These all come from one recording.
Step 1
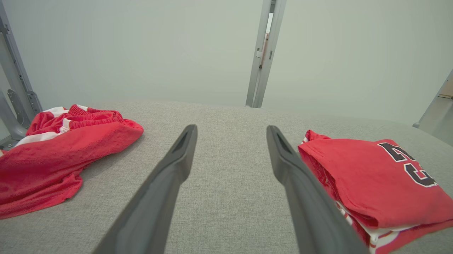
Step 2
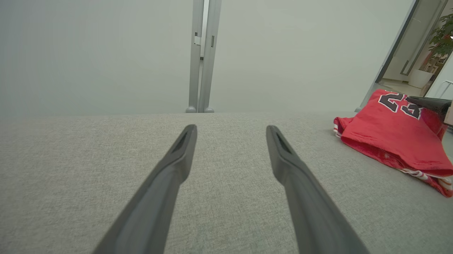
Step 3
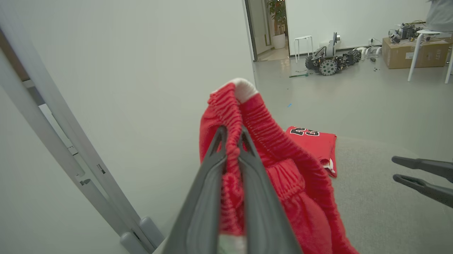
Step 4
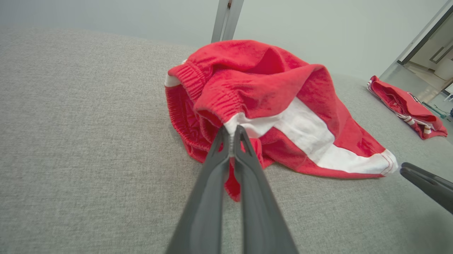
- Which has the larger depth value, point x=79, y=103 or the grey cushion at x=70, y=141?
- Point x=79, y=103 is further away.
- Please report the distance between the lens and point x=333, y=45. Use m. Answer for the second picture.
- 0.732 m or so.
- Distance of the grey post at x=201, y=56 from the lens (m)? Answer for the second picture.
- 0.597 m, roughly.
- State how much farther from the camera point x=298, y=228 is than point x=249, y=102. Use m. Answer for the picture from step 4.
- The gap is 0.040 m.
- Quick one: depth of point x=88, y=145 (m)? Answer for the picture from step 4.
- Roughly 0.150 m.
